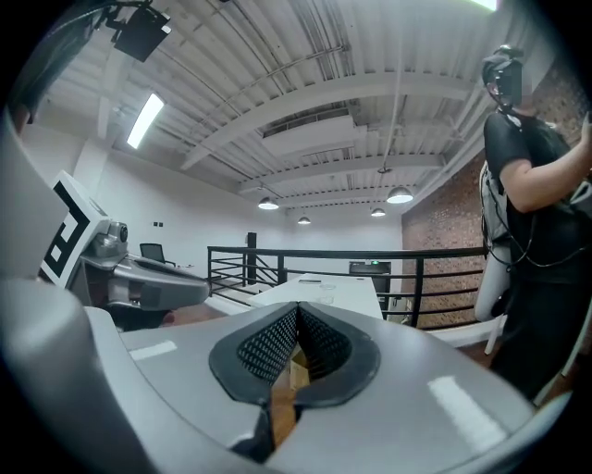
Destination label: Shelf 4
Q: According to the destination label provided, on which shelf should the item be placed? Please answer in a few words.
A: Shelf 4
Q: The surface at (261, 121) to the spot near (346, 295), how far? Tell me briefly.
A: About 2.22 m.
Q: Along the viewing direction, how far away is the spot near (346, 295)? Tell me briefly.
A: About 0.69 m.
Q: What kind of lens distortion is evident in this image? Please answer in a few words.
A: Wide-angle fisheye distortion
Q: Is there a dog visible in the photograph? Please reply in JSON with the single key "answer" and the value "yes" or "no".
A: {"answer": "no"}
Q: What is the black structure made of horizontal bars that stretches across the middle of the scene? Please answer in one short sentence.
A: It is a railing.
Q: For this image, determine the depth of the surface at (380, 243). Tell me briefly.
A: Looks like 5.24 m.
